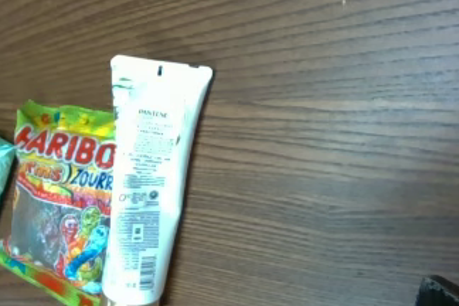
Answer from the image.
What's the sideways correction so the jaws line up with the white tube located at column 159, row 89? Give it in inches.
Left: 0.9 in.
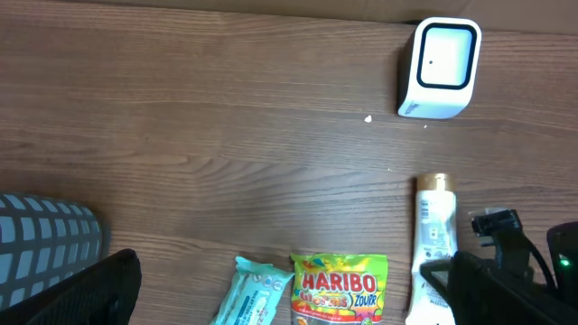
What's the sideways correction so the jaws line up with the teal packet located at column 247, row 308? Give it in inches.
Left: 2.2 in.
